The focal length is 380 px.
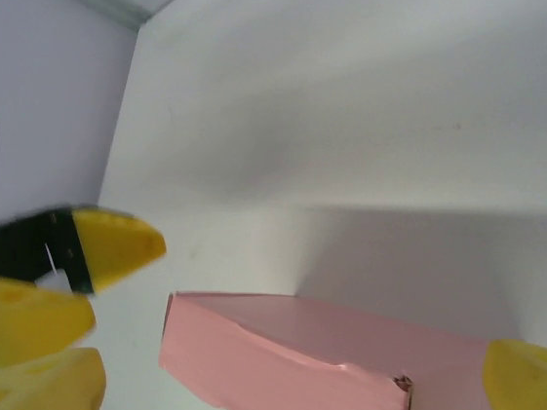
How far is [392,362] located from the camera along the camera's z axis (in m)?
0.125

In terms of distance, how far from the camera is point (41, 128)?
24.25 inches

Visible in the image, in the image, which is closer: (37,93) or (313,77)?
(313,77)

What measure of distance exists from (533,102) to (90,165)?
2.154 ft

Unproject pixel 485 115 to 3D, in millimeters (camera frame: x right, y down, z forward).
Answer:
(114, -48, 201)

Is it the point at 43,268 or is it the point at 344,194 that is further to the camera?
the point at 344,194

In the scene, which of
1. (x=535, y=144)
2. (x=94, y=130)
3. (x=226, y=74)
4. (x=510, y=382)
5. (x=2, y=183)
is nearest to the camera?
(x=510, y=382)

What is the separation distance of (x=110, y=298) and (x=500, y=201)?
1.692 ft

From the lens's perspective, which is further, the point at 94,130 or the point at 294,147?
the point at 94,130

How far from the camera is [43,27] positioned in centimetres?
61.8

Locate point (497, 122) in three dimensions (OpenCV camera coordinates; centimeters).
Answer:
(11.7, -4.3, 19.5)

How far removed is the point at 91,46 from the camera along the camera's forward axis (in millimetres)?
663

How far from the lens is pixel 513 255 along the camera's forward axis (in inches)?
6.96

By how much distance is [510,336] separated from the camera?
0.170 m

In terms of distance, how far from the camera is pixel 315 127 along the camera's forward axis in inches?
11.73

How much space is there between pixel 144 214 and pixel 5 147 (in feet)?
0.869

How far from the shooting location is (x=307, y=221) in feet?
0.929

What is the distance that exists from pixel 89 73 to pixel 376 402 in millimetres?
710

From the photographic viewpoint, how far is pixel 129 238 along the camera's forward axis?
0.231m

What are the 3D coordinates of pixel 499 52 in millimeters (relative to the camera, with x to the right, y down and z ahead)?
(122, -83, 202)

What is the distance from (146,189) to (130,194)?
2.21 inches

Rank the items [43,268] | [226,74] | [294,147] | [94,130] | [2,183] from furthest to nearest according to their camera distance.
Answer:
[94,130], [2,183], [226,74], [294,147], [43,268]

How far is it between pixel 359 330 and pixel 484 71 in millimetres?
156
